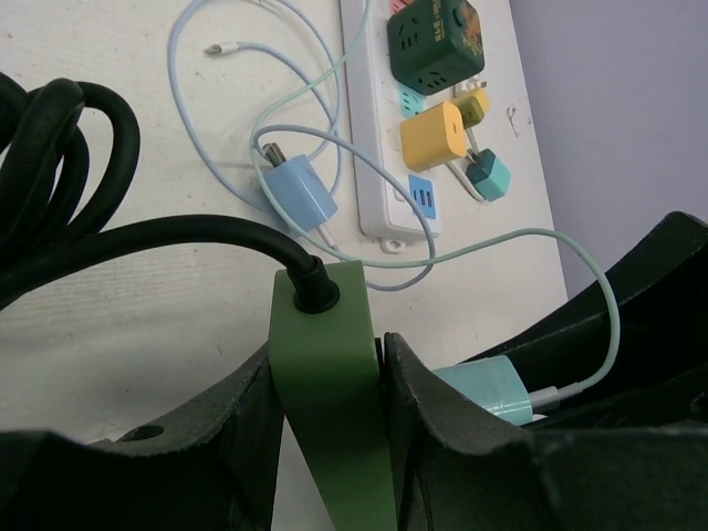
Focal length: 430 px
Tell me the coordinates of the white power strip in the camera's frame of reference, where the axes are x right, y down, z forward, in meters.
(0.014, -0.126, 0.330)

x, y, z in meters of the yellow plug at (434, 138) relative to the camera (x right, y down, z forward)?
(0.055, -0.098, 0.322)

